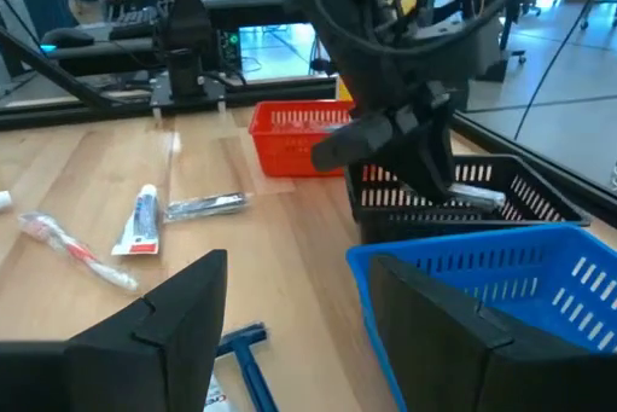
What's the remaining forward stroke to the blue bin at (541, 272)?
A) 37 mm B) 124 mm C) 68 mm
B
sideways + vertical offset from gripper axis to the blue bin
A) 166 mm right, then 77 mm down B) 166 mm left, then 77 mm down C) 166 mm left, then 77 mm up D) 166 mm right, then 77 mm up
A
